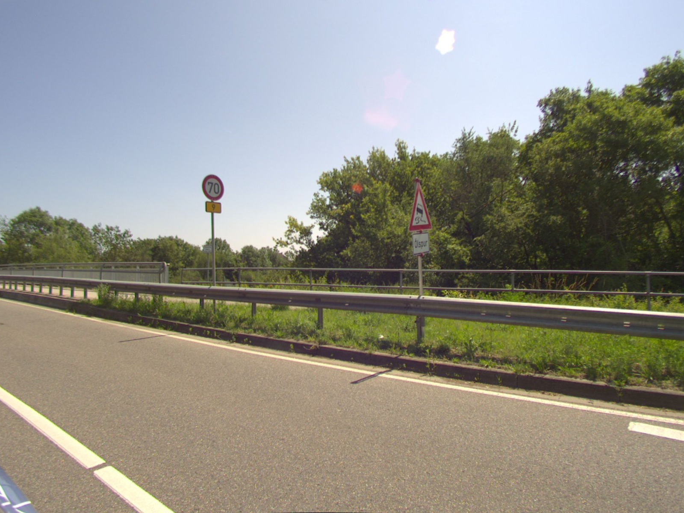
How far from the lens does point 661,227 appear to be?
19.1 metres

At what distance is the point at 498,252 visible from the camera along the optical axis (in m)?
20.2

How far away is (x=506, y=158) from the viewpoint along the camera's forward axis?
23095 millimetres

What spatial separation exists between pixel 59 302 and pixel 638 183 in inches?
938

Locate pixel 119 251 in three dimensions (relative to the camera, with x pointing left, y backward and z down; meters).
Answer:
(34.58, -65.10, -0.79)

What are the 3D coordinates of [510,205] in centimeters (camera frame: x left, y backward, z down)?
(-787, -2030, -232)

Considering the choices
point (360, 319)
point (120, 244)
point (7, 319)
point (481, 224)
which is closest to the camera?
point (360, 319)

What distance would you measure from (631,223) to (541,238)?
4163mm

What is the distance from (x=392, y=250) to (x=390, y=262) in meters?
0.95

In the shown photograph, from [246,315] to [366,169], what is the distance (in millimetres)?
19491

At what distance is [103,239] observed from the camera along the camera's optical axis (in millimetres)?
62040

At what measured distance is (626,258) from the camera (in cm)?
1656

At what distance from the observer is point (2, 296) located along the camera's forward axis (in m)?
19.7

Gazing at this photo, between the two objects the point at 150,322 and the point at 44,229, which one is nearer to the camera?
the point at 150,322

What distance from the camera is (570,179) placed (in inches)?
773

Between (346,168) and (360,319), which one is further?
(346,168)

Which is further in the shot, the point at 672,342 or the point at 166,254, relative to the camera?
the point at 166,254

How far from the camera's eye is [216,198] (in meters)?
9.75

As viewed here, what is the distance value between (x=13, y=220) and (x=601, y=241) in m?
61.2

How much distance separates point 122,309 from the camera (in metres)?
11.5

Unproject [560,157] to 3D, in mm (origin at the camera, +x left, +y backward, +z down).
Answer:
(-10075, -20153, -4456)

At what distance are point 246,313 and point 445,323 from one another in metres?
4.57

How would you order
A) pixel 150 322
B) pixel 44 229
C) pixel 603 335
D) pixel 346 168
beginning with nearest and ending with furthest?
pixel 603 335 < pixel 150 322 < pixel 346 168 < pixel 44 229
